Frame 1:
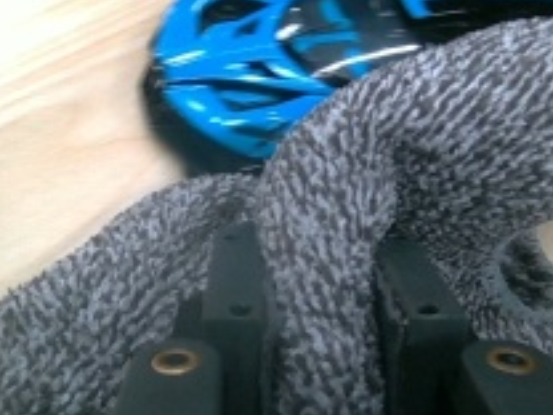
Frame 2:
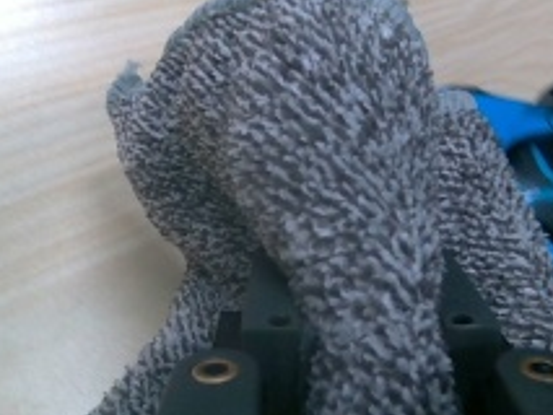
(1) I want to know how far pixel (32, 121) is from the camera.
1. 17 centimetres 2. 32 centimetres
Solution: 1. 17 centimetres
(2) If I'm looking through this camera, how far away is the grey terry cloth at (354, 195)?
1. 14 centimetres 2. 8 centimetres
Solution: 2. 8 centimetres
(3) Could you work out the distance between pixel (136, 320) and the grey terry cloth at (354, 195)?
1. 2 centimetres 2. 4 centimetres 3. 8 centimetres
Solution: 3. 8 centimetres
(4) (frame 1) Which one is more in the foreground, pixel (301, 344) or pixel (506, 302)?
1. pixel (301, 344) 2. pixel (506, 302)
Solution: 1. pixel (301, 344)
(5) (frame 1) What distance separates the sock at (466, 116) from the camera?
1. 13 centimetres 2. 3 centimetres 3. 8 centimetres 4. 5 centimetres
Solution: 3. 8 centimetres
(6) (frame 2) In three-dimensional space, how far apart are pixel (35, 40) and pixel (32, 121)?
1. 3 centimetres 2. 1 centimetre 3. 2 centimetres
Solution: 1. 3 centimetres
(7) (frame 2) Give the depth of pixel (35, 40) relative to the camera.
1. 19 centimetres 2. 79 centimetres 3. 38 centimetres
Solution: 1. 19 centimetres
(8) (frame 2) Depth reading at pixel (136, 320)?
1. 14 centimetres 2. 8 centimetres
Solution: 1. 14 centimetres
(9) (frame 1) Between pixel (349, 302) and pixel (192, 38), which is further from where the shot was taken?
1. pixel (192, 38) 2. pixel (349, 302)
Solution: 1. pixel (192, 38)
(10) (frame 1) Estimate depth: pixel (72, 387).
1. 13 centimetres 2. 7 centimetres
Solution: 2. 7 centimetres
